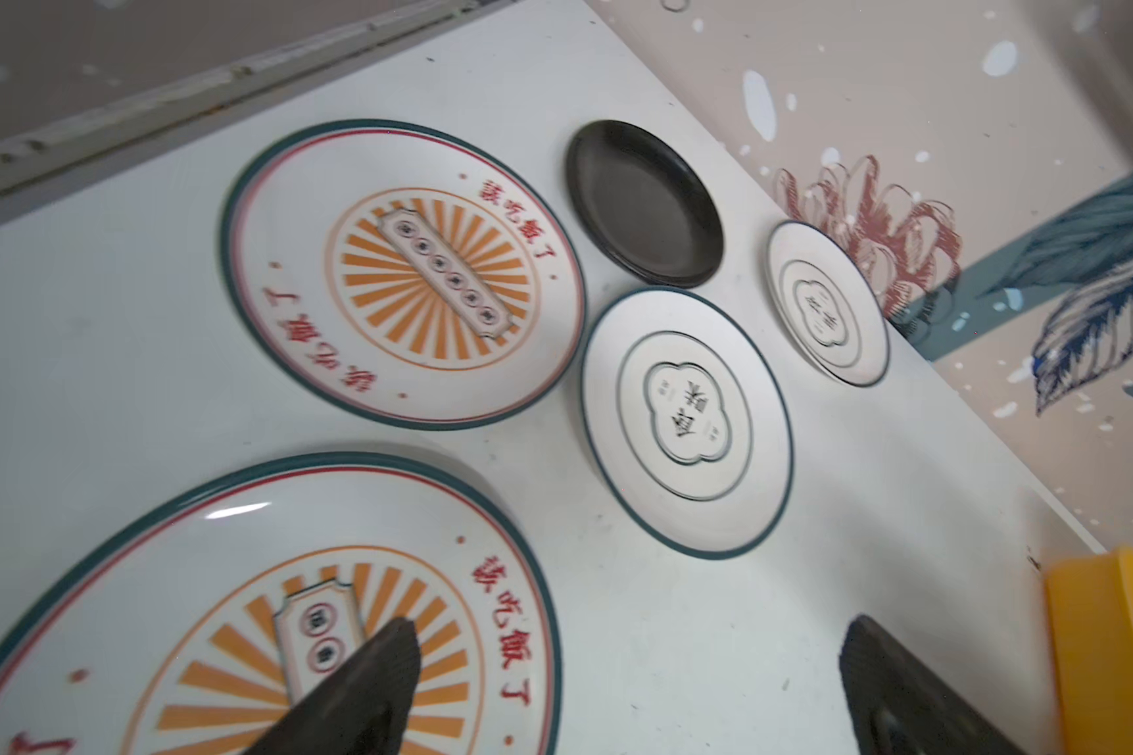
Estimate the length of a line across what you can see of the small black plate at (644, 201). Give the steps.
True span ≈ 14.7 cm
Edge pixels: (573, 136), (712, 275)
Apparent span = √((712 - 573)² + (275 - 136)²) = 197 px
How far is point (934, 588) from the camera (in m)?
0.392
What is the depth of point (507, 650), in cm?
20.4
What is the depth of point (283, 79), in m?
0.304
